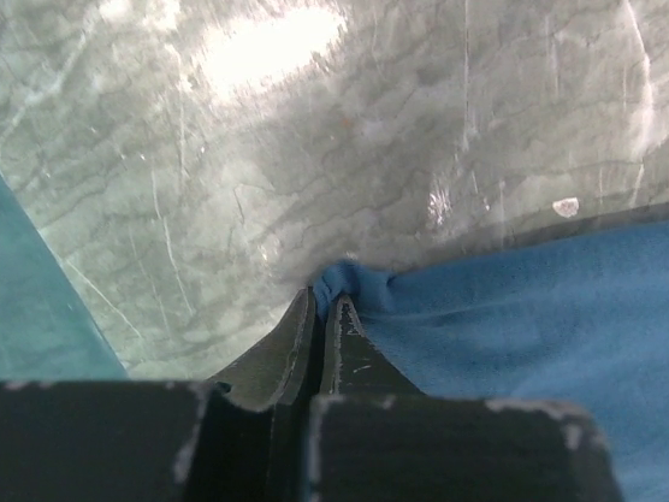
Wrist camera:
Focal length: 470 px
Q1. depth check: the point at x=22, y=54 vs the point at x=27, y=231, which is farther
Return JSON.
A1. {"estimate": "point at x=27, y=231"}

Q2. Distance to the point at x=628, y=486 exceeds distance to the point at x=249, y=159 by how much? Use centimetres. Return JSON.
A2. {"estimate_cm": 5.0}

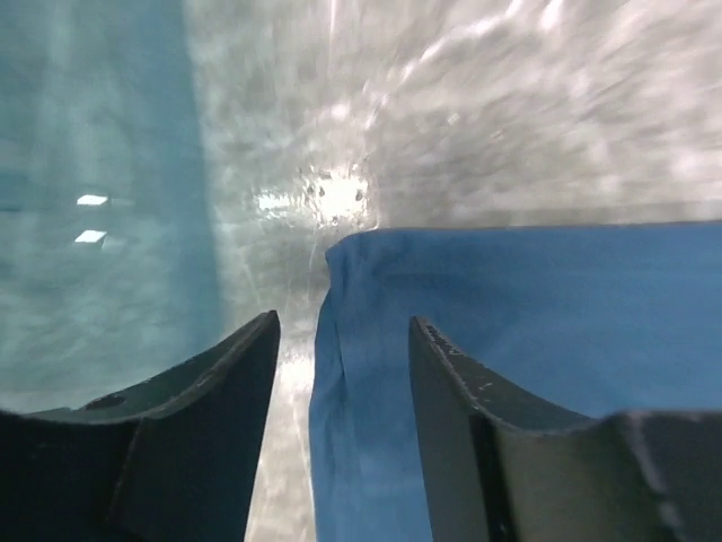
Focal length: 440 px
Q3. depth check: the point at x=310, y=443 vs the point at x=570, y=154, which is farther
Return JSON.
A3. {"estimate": "point at x=310, y=443"}

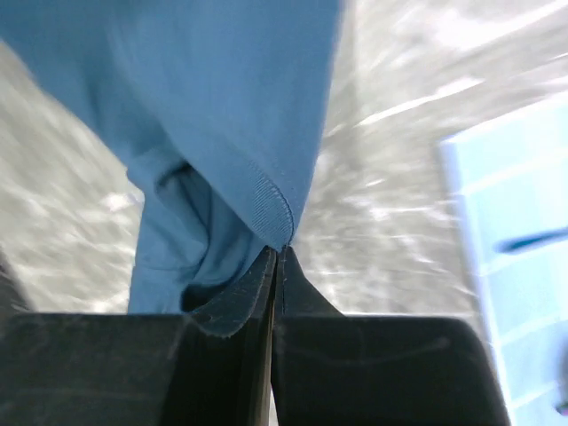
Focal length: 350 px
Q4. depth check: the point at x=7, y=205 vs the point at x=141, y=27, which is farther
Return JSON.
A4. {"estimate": "point at x=7, y=205"}

